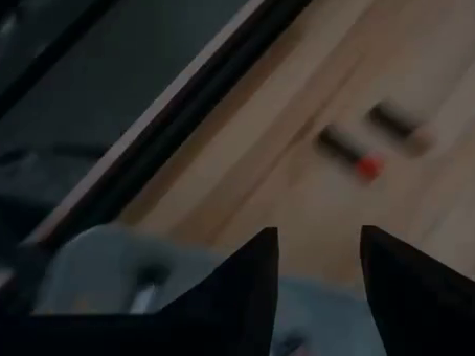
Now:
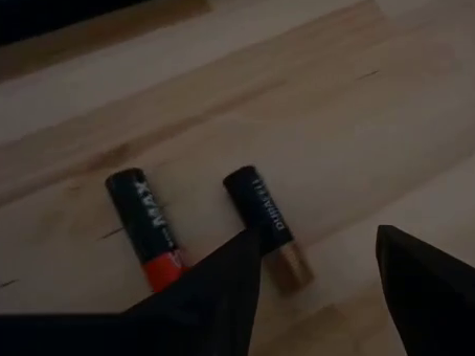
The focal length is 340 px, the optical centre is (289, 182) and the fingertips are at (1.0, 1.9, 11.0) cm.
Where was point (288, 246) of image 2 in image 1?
[417, 129]
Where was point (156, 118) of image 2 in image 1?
[318, 98]
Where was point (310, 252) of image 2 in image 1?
[428, 128]
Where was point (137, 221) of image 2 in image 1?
[341, 148]
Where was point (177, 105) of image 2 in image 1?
[324, 86]
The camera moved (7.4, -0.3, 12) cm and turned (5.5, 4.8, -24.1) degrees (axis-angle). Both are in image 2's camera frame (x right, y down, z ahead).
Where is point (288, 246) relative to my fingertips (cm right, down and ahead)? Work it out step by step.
Same point in image 1: (417, 129)
Lens distortion: small
With the camera's turn undone = (417, 129) rotated by (-5.5, -4.8, 24.1) degrees = (389, 211)
Shift in x = 389 - 288 = 101 px
Pixels from centre = 389 - 289 = 100 px
Depth = (focal length * move right - pixels from centre * move ahead) / shift = (340 * 7.4 - 100 * 12) / 101 = (2516 - 1200) / 101 = 1316 / 101 = 13.0 cm
Right of the camera = (x - centre x) * depth / focal length = (288 - 289) * 13.0 / 340 = 0.0 cm
Down from the camera = (y - centre y) * depth / focal length = (246 - 182) * 13.0 / 340 = 2.4 cm
From the fingertips = (right, down, depth) - fingertips = (0.0, 2.4, 13.0) - (1.0, 1.9, 11.0) = (-1.0, 0.5, 2.0) cm
If I closed now, would that point be between the fingertips? no
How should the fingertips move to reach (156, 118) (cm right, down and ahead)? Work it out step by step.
Same point in image 1: (318, 98)
Lens distortion: small
With the camera's turn undone = (318, 98) rotated by (-5.5, -4.8, 24.1) degrees = (314, 144)
Shift in x = 314 - 156 = 158 px
Pixels from centre = 314 - 289 = 25 px
Depth = (focal length * move right - pixels from centre * move ahead) / shift = (340 * 7.4 - 25 * 12) / 158 = (2516 - 300) / 158 = 2216 / 158 = 14.0 cm
Right of the camera = (x - centre x) * depth / focal length = (156 - 289) * 14.0 / 340 = -5.5 cm
Down from the camera = (y - centre y) * depth / focal length = (118 - 182) * 14.0 / 340 = -2.6 cm
From the fingertips = (right, down, depth) - fingertips = (-5.5, -2.6, 14.0) - (1.0, 1.9, 11.0) = (-6.5, -4.5, 3.0) cm
If I closed now, would that point be between the fingertips? no
